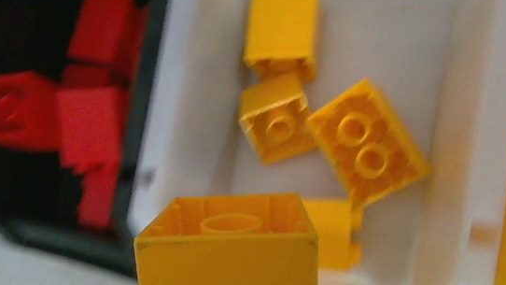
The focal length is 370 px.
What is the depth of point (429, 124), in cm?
17.8
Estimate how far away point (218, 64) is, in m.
0.171
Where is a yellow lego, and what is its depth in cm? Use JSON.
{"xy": [365, 141], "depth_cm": 16.1}
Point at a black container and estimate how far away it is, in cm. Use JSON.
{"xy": [24, 7], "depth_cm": 20.3}
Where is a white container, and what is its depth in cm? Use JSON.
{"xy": [440, 34], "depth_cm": 18.0}
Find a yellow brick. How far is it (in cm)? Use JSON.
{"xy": [274, 106], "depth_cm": 17.7}
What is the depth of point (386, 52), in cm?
18.8
